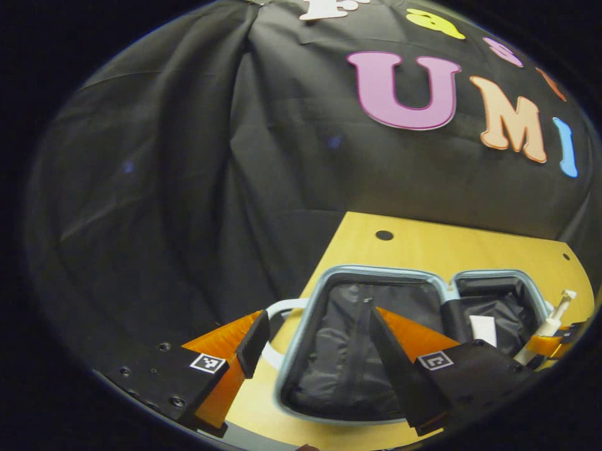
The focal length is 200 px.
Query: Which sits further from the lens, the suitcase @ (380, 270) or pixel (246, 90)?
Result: pixel (246, 90)
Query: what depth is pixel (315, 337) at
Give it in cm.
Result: 25.1 centimetres
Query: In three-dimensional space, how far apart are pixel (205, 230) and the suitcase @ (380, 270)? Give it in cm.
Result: 54.5 centimetres
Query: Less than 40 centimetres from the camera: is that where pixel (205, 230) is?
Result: no
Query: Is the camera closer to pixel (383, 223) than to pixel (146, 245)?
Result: no
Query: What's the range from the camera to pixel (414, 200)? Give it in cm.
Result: 56.8 centimetres
